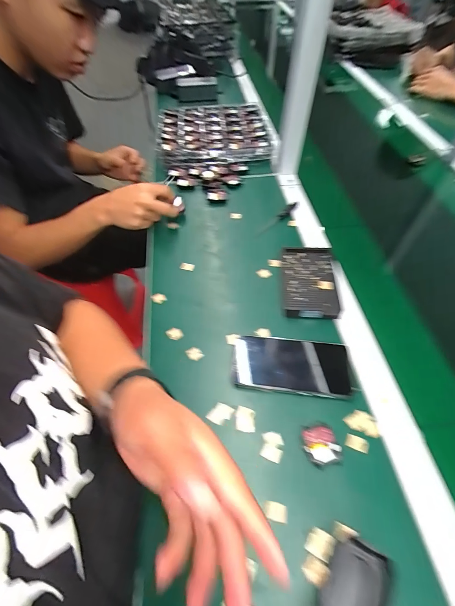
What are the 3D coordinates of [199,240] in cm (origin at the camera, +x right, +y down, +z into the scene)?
(-5.6, -12.3, 56.6)

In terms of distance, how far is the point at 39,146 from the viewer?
2.064ft

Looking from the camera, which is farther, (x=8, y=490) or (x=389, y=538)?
(x=389, y=538)

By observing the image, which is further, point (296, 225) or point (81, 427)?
point (296, 225)

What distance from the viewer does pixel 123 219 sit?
54.9 centimetres

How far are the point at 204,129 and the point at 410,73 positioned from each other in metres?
0.937

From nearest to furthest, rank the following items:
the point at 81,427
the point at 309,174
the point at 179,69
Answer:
the point at 81,427 < the point at 309,174 < the point at 179,69

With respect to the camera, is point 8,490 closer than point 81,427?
Yes

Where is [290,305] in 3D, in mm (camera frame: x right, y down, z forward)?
(102, 3, 459)

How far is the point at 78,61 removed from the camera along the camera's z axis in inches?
21.06

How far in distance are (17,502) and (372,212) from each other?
1.651m

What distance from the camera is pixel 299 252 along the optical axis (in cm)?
51.7

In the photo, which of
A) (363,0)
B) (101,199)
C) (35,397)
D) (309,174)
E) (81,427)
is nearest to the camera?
(35,397)

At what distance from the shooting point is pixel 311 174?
2.378 feet

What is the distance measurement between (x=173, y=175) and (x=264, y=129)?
27.1 cm

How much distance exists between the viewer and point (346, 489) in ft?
1.068

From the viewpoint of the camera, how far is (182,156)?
27.38 inches

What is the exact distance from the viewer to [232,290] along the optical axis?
499mm

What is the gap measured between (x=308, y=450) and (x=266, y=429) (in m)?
0.055

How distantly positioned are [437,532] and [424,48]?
151.0 centimetres

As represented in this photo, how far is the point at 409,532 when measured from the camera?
0.296 meters

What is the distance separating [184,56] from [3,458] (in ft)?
4.071

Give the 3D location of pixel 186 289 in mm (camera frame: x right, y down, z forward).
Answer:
(-72, -24, 498)
